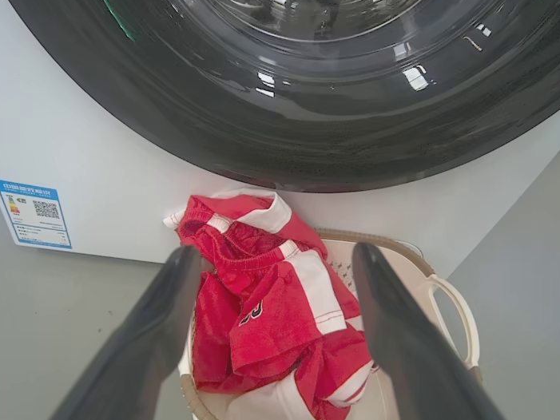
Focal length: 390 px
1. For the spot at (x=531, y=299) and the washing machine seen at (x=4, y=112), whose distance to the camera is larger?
the spot at (x=531, y=299)
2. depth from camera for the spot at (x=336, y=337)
40 centimetres
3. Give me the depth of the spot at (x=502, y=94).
30 centimetres
